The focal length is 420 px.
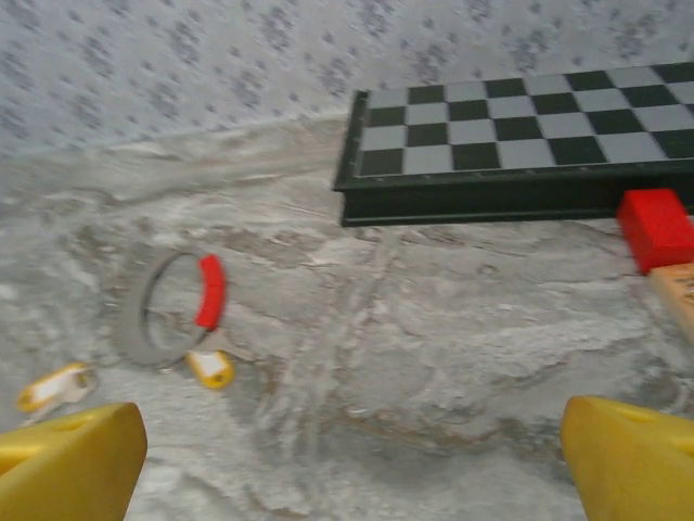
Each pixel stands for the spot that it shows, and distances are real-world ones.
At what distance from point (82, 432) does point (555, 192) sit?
0.345 m

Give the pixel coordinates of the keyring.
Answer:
(153,315)

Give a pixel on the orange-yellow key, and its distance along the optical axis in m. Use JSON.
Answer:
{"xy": [214, 370], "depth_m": 0.295}

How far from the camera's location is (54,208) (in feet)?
1.574

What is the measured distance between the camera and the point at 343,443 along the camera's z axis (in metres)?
0.251

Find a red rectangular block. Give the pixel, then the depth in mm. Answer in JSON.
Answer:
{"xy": [656, 227], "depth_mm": 290}

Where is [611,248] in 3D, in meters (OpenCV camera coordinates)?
(0.200, -0.010, 0.319)

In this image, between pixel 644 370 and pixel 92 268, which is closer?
pixel 644 370

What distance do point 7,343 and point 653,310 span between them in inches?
19.33

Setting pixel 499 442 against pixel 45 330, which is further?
pixel 45 330

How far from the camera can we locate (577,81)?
1.368 feet

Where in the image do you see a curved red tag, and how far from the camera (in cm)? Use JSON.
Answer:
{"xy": [211, 291], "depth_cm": 34.1}

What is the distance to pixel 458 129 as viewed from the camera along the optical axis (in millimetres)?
390

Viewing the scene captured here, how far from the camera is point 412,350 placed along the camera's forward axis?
28.6cm

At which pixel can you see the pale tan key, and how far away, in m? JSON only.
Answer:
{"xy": [54, 386], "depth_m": 0.308}

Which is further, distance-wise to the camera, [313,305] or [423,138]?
[423,138]

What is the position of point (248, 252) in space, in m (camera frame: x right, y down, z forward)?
(-0.089, -0.008, 0.379)

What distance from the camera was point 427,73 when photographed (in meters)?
0.519

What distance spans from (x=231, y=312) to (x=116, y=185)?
274mm

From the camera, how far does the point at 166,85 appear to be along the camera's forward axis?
544 millimetres

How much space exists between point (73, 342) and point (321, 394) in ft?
0.704

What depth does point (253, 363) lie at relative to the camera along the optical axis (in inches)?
11.75
